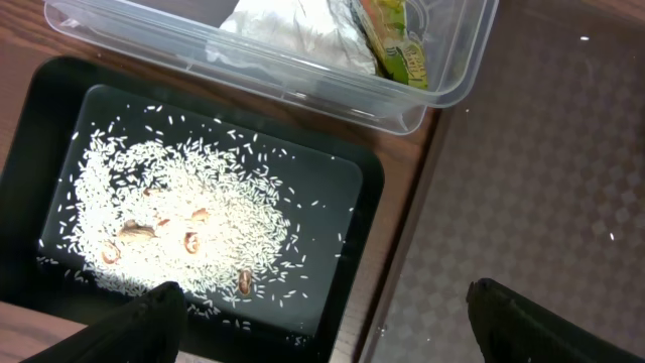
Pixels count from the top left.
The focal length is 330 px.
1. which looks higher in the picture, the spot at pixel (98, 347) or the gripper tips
The gripper tips.
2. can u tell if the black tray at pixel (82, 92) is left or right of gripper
Left.
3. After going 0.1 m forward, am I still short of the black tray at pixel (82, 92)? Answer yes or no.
Yes.
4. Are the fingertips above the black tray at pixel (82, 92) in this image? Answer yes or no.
No.
